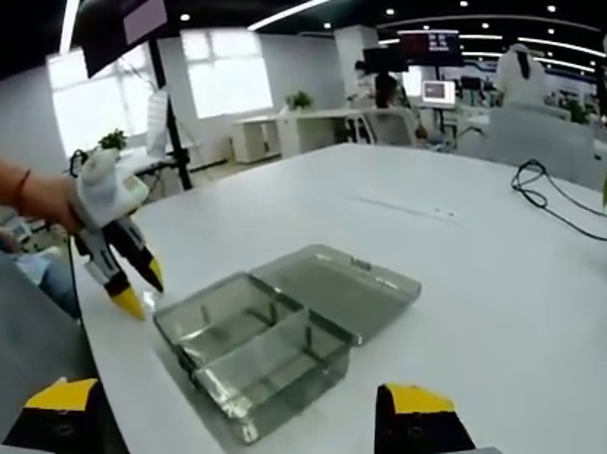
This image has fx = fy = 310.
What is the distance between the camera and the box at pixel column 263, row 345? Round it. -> It's about 25 cm away.
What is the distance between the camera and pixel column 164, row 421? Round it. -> It's about 20 cm away.
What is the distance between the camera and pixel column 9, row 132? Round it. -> It's about 292 cm away.
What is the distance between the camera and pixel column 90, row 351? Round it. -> It's about 29 cm away.
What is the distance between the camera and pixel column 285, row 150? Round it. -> It's about 431 cm away.
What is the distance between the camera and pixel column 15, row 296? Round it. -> It's about 22 cm away.
